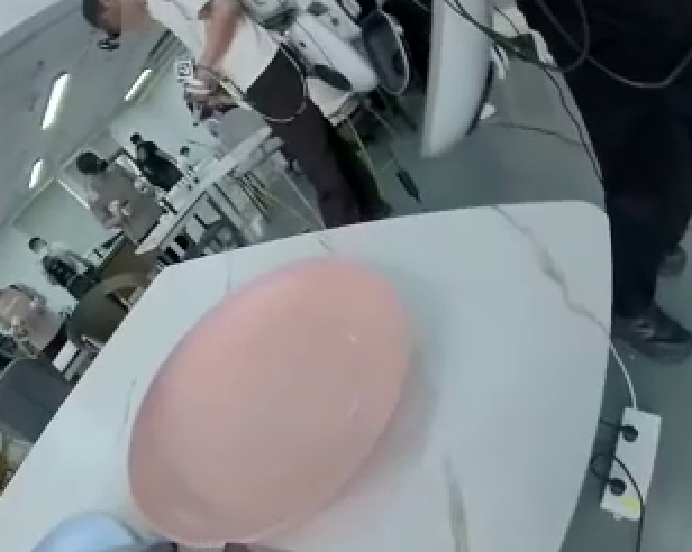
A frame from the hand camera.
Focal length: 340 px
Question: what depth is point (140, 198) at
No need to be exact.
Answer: ~257 cm

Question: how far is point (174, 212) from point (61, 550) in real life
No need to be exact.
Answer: ~271 cm

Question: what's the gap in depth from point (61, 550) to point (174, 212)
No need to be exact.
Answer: ~236 cm

